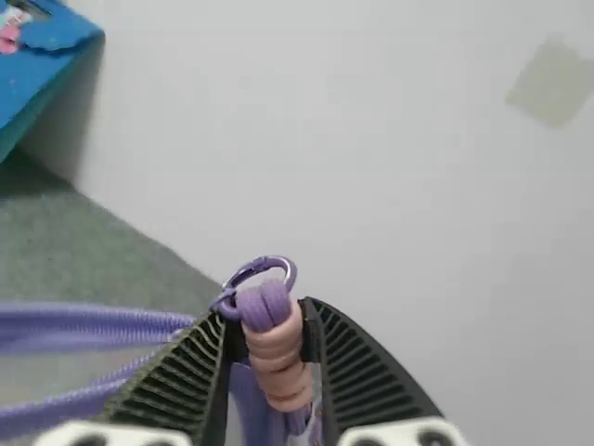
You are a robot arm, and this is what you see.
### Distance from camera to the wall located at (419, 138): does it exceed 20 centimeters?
yes

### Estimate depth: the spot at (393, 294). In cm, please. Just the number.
48.1

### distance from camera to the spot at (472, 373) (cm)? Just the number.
47.4

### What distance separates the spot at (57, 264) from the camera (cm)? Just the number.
46.5

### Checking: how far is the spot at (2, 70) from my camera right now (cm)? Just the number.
50.4

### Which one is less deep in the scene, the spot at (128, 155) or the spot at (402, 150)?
spot at (402, 150)

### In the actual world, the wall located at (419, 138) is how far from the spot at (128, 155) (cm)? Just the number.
36.8

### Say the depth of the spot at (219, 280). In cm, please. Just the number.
55.3

